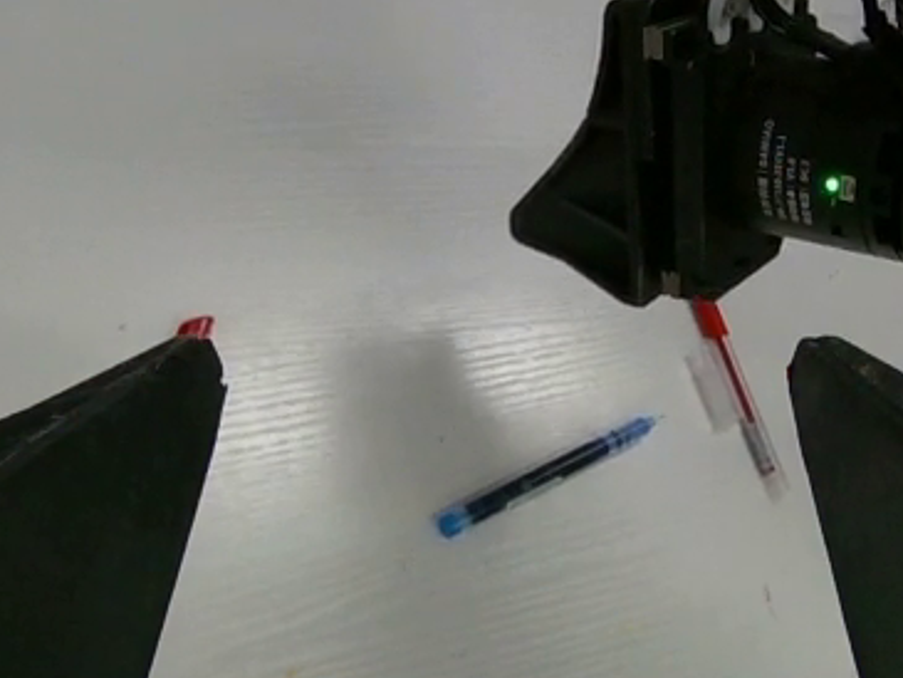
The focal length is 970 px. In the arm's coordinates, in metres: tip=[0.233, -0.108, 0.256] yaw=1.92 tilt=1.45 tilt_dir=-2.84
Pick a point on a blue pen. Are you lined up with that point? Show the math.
Blue pen: at (461, 518)
Going straight down, the gripper lands at: (260, 631)
Offset right in the image ≈ 0.073 m
Offset up in the image ≈ 0.048 m
Image right, in the arm's axes = (cos(yaw), sin(yaw)) = (cos(1.92), sin(1.92)) = (-0.342, 0.940)
Image up, in the arm's axes = (-sin(yaw), cos(yaw)) = (-0.940, -0.342)
Move = offset right × image right + offset up × image up = 0.073 × (-0.342, 0.940) + 0.048 × (-0.940, -0.342) = (-0.070, 0.052) m
New position = tip + move = (0.233, -0.108) + (-0.070, 0.052) = (0.163, -0.056) m
Distance to move = √((-0.070)² + 0.052²) = 0.087 m
Lined up (within 0.02 m)? 0.087 ≥ 0.02, so no
